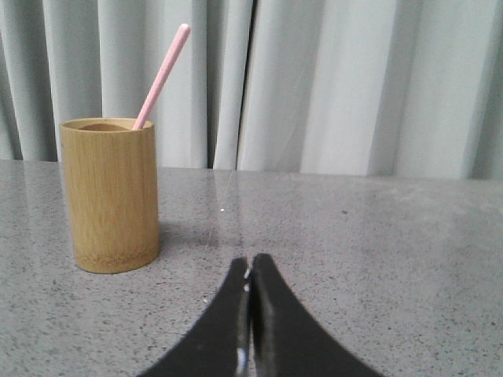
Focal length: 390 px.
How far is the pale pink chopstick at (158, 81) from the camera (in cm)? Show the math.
Actual span ~ 9.6 cm
Edge pixels: (135, 129), (187, 24)
Apparent span = sqrt((187 - 135)**2 + (129 - 24)**2) = 117 px
Depth = focal length * actual span / apparent span = 390 * 9.6 / 117 = 32.0 cm
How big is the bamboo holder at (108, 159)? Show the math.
Actual span ~ 14.8 cm
Edge pixels: (106, 118), (116, 272)
Apparent span = sqrt((116 - 106)**2 + (272 - 118)**2) = 154 px
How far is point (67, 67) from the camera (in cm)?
67.6
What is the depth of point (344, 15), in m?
0.638
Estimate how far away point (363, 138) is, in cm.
67.9
